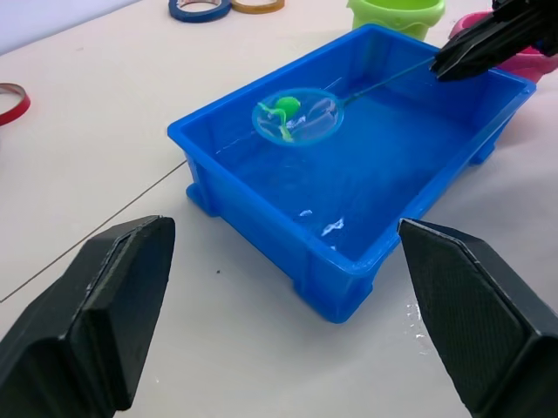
Check whether the spot at (20, 85) lies at a greater depth than the spot at (66, 27).
no
In this image, is the spot at (473, 32) over 400 millimetres away from the camera?
no
Check: the spot at (409, 264) nearer than 40 millimetres to camera?
no
